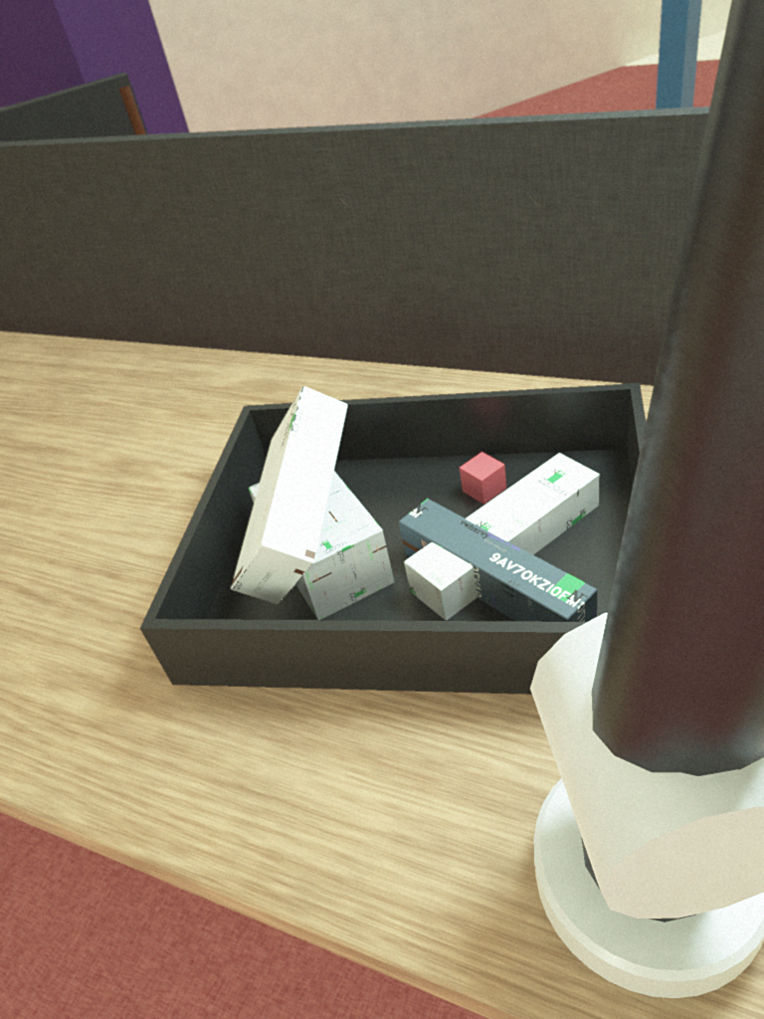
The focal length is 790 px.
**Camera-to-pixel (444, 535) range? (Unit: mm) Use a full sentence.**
In this image, the depth of pixel (444, 535) is roughly 679 millimetres.

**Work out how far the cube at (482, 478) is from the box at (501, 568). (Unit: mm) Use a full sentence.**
In the real scene, the cube at (482, 478) and the box at (501, 568) are separated by 131 millimetres, point to point.

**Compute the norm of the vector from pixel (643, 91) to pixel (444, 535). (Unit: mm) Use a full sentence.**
The direct distance between pixel (643, 91) and pixel (444, 535) works out to 4034 millimetres.

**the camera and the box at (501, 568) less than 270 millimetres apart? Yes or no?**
no

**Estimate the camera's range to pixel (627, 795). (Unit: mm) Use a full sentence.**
The distance between the lens and pixel (627, 795) is 346 millimetres.

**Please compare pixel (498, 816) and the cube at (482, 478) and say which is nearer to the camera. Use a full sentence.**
For pixel (498, 816) versus the cube at (482, 478), closer to the camera is pixel (498, 816).

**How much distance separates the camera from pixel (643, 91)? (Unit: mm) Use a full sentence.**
The z-distance from the camera to pixel (643, 91) is 3896 millimetres.

